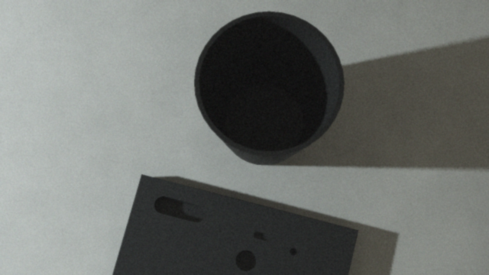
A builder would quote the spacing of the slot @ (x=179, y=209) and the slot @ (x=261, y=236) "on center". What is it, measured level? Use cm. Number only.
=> 6.0
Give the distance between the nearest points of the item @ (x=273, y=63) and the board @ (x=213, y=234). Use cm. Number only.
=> 2.7
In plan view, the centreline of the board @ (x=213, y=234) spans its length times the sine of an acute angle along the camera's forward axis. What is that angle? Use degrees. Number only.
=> 15
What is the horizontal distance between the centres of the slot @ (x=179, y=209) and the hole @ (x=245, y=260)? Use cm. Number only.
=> 5.8
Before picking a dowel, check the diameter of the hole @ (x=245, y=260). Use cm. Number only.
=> 1.4
